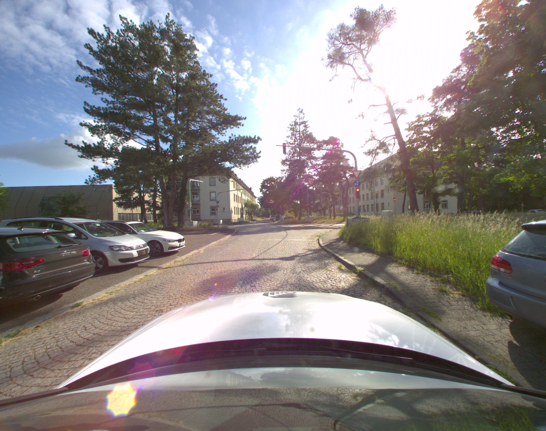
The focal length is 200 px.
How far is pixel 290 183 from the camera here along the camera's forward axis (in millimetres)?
41616

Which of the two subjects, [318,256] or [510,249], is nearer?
[510,249]

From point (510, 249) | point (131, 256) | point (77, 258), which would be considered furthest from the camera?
point (131, 256)

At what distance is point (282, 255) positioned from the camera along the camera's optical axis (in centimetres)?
788

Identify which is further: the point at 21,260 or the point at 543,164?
the point at 543,164

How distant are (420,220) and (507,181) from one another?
17.0 m

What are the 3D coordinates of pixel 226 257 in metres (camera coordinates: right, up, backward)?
(-1.91, -1.62, -7.79)

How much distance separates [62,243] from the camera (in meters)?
4.04

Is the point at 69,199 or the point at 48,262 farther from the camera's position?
the point at 69,199

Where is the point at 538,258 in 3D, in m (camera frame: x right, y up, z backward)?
(2.84, -0.48, -2.22)

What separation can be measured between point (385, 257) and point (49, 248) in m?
8.23

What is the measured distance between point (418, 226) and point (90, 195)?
65694 mm

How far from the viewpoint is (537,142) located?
16.2 m

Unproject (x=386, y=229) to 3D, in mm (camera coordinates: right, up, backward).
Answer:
(4077, -555, -7597)

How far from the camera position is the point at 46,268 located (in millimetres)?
3666

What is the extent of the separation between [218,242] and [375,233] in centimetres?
936

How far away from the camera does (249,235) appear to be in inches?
658

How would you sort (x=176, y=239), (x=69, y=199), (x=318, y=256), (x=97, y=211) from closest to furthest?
1. (x=318, y=256)
2. (x=176, y=239)
3. (x=69, y=199)
4. (x=97, y=211)

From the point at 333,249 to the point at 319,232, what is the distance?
1026 cm

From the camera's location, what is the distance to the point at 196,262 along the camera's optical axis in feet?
23.5

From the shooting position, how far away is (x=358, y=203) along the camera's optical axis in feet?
234

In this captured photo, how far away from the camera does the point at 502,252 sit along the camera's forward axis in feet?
8.44

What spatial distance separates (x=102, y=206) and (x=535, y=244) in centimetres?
6534
